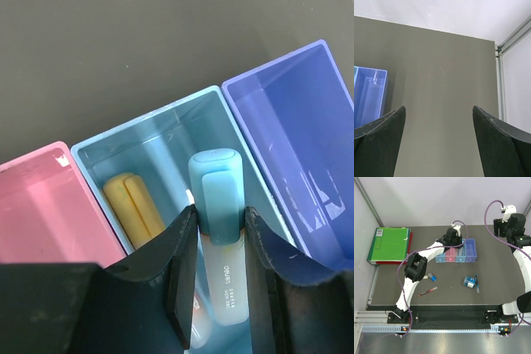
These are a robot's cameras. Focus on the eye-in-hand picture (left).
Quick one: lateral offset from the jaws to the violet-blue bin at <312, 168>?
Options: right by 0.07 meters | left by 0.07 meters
right by 0.07 meters
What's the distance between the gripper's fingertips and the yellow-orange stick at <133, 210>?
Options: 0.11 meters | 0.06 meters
0.06 meters
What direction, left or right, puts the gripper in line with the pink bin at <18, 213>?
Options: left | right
left
